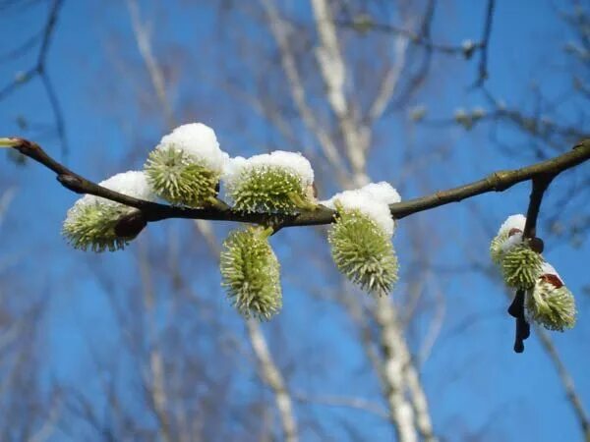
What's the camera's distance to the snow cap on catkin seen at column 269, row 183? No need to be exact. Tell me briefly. 12 inches, roughly.
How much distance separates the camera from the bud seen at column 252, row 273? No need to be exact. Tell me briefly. Roughly 12 inches from the viewpoint.
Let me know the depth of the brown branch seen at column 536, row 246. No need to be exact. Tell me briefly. Maybe 13 inches.
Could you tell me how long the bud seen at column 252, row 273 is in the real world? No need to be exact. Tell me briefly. About 1 inch.
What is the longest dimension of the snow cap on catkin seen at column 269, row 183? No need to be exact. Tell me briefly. Roughly 1 inch at its longest.
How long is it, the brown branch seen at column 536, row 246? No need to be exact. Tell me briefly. Maybe 2 inches.
